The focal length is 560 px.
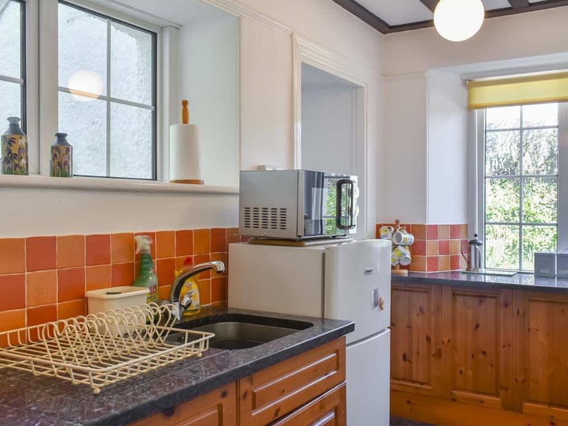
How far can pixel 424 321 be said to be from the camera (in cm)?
324

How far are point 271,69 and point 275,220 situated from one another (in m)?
0.81

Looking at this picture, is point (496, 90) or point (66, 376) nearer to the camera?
point (66, 376)

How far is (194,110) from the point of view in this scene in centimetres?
246

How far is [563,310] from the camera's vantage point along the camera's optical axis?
113 inches

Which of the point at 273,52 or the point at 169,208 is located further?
the point at 273,52

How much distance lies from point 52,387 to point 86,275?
0.59 meters

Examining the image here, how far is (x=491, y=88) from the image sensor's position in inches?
141

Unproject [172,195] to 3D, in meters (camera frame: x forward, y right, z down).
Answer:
(2.09, -0.42, -0.07)

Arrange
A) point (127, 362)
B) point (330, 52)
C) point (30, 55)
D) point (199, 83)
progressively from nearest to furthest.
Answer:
point (127, 362)
point (30, 55)
point (199, 83)
point (330, 52)

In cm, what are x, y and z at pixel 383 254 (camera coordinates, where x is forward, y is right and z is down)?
(243, 44, 18)

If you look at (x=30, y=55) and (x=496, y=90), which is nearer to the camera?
(x=30, y=55)

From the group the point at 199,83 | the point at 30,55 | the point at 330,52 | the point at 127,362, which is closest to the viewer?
the point at 127,362

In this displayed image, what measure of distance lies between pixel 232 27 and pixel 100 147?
2.50ft

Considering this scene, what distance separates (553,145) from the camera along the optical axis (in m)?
3.47

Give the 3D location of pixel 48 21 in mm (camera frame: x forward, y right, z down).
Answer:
(1934, -816, -663)

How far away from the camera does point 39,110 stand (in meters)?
1.90

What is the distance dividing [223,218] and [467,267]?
1969 mm

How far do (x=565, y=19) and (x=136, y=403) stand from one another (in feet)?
10.4

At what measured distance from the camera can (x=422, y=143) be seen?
11.5 feet

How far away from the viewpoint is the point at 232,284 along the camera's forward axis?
7.37 ft

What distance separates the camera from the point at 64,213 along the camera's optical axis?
5.58ft

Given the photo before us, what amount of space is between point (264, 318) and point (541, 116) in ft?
8.05
